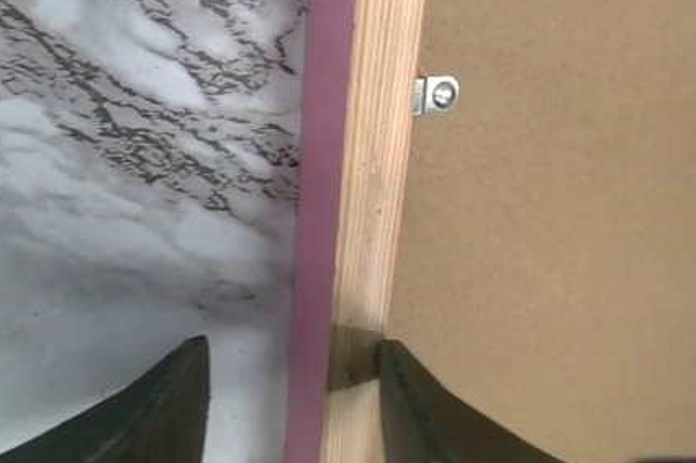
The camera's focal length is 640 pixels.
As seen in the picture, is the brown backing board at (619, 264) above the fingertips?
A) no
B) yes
B) yes
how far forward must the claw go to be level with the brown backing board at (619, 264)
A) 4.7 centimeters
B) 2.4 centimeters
A) 4.7 centimeters
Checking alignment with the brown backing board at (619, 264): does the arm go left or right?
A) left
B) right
B) right
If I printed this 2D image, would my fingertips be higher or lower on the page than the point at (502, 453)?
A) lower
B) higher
B) higher
